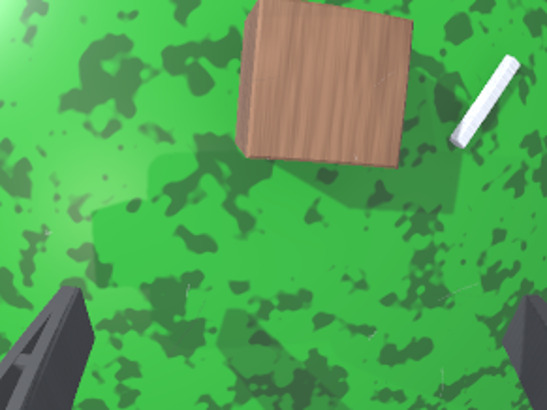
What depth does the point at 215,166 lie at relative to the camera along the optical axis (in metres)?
0.12

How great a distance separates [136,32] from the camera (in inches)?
4.46

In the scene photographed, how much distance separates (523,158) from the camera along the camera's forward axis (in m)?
0.14

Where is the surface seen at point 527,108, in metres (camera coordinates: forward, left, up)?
(0.136, -0.086, 0.035)

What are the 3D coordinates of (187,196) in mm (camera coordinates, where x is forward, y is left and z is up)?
(126, 24, 3)

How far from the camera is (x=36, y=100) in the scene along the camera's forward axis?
0.11 m

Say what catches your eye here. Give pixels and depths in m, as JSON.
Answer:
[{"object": "block", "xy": [322, 83], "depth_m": 0.091}]

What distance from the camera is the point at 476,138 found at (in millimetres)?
136

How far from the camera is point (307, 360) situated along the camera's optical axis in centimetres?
14.5

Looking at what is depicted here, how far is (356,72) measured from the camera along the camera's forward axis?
91 mm

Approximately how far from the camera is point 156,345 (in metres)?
0.14
